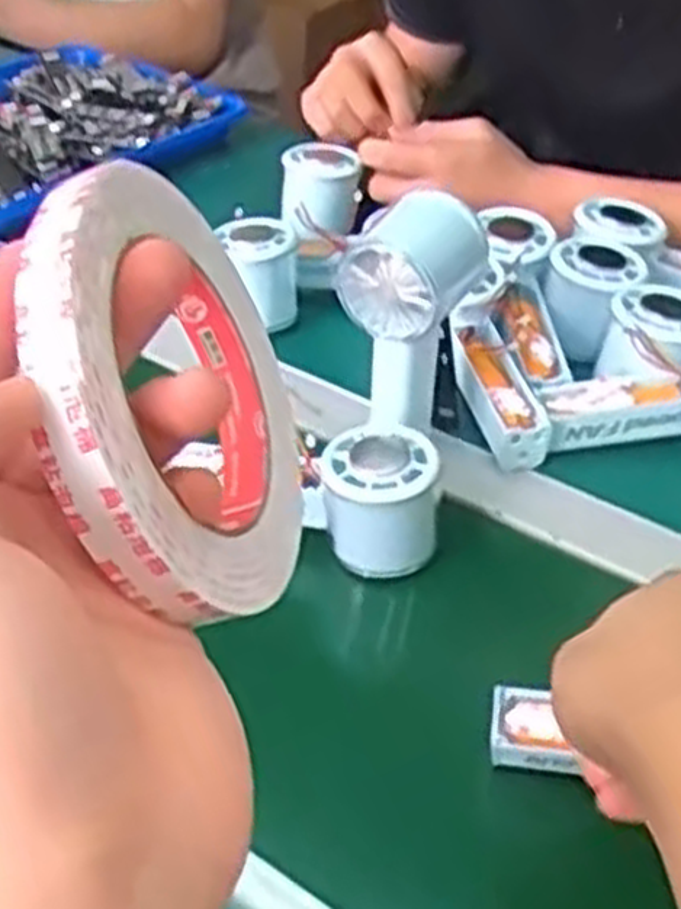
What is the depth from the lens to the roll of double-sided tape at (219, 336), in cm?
28.4
